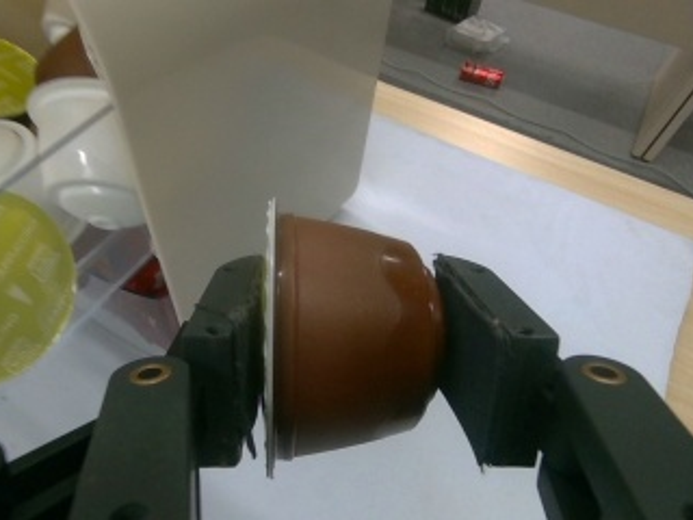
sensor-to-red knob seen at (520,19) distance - red knob not found
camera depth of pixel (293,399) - 79 mm
